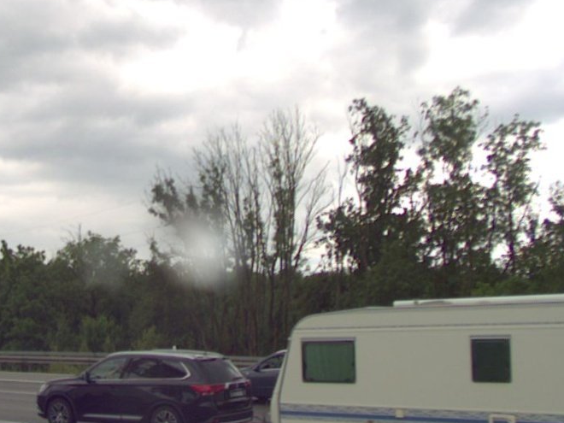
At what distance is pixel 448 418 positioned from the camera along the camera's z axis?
12981 millimetres

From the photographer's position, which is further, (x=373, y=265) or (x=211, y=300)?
(x=211, y=300)

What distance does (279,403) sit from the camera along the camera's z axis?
52.2 feet

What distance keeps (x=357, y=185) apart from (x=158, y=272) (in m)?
17.8

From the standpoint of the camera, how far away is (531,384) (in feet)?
41.1

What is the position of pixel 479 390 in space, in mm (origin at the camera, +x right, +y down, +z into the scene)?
(2679, 2471, 12821)

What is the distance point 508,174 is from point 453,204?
674 cm

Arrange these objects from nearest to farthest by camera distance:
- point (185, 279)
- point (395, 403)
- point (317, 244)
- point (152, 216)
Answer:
point (395, 403)
point (152, 216)
point (317, 244)
point (185, 279)

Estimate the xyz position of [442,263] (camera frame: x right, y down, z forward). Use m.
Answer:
(11.51, 3.97, 68.94)

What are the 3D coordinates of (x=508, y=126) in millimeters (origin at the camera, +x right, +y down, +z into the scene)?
(16638, -5988, 73444)

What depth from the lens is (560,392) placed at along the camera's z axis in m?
12.4

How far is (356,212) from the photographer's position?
6817 centimetres

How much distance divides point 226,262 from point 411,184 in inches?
623

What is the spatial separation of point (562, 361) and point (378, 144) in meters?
55.1

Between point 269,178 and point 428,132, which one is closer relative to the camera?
point 269,178

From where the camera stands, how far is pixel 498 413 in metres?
12.7

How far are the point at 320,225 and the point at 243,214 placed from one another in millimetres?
12897

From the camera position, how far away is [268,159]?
6409 cm

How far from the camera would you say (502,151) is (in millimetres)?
72634

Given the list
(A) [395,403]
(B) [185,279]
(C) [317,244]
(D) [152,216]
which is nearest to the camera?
(A) [395,403]

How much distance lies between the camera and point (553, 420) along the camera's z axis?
40.6ft

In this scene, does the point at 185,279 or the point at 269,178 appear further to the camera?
the point at 185,279

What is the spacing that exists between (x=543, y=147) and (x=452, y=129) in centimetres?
903
